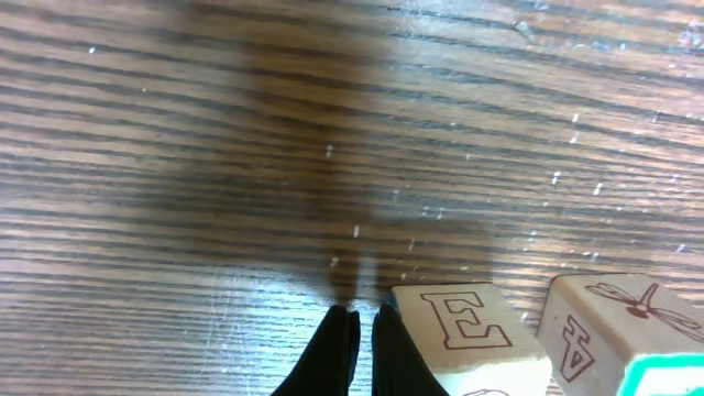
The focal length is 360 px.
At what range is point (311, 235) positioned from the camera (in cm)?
9.4

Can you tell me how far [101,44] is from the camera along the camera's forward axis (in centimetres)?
7.5

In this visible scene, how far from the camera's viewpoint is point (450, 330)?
0.087m

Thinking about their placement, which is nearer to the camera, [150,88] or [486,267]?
[150,88]

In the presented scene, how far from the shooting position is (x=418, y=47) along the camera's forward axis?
0.079 meters

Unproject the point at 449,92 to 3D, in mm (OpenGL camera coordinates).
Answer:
(22, 25, -83)

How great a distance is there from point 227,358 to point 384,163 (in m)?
0.076

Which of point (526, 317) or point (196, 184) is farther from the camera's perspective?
point (526, 317)

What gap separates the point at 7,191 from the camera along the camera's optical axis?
0.279 ft

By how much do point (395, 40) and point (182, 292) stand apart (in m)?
0.085

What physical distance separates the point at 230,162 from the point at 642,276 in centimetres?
12.0

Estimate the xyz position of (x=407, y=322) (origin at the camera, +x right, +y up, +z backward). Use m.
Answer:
(0.013, -0.031, -0.089)

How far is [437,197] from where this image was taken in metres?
0.092

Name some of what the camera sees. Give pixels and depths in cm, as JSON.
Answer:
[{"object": "teal-topped cube", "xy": [622, 337], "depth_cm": 8.2}]

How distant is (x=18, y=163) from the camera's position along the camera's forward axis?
83 millimetres

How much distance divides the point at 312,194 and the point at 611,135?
7.6 cm

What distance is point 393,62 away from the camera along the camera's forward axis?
8.0cm
